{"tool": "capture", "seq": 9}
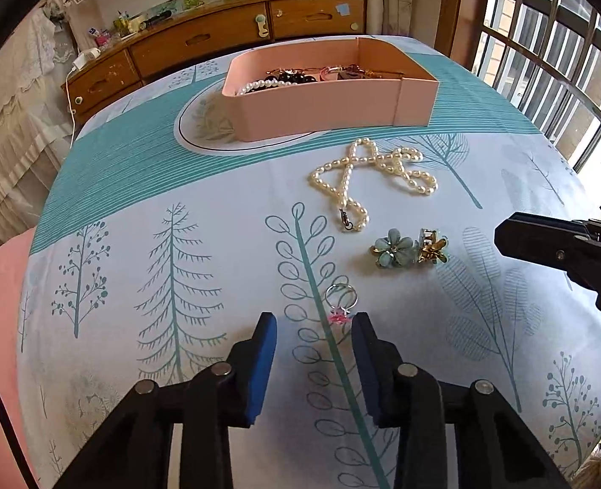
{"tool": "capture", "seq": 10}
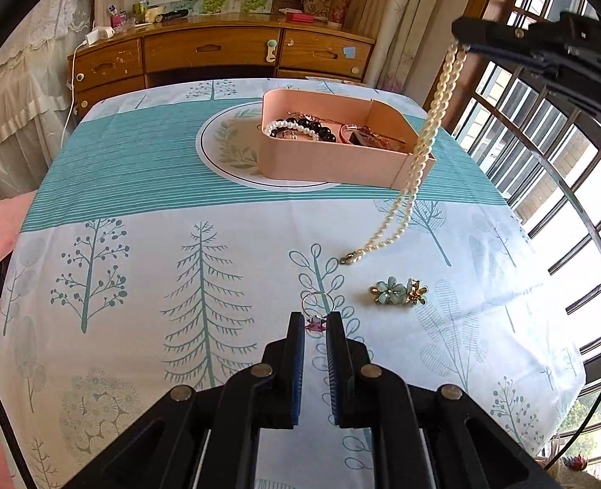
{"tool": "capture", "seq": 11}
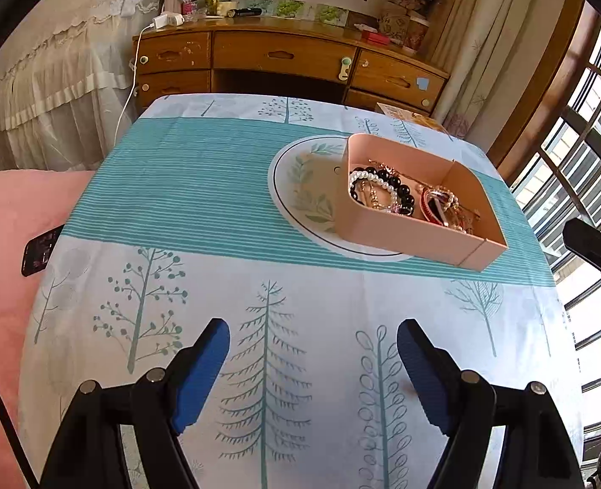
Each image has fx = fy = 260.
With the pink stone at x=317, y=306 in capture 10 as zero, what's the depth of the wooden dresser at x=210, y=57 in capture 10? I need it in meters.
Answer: 0.523 metres
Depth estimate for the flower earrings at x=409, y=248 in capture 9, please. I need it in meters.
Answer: 0.130 metres
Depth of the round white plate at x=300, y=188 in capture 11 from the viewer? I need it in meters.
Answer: 0.268 metres
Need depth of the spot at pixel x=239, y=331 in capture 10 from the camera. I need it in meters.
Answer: 0.159 metres
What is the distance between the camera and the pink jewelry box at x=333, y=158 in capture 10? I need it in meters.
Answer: 0.231 metres
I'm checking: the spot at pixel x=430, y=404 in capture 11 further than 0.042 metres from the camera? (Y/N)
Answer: Y
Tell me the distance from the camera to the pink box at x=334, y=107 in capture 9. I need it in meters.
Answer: 0.187 metres
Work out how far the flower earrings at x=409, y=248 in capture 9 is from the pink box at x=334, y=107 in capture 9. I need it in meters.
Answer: 0.128 metres
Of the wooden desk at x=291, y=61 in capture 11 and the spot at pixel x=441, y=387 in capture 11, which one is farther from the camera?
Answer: the wooden desk at x=291, y=61 in capture 11
